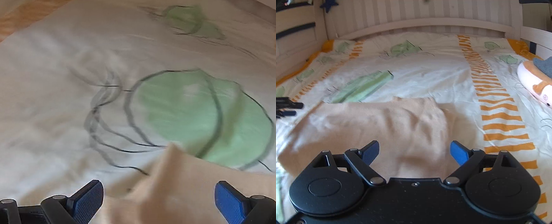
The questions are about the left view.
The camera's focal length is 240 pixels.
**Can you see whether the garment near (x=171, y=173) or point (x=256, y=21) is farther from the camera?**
point (x=256, y=21)

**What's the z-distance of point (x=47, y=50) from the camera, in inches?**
15.4 in

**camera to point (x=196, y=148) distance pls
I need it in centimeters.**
26.8 cm

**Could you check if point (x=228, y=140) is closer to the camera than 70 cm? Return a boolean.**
true

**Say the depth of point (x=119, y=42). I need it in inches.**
19.2 in

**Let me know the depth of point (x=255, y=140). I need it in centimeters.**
30.7 cm

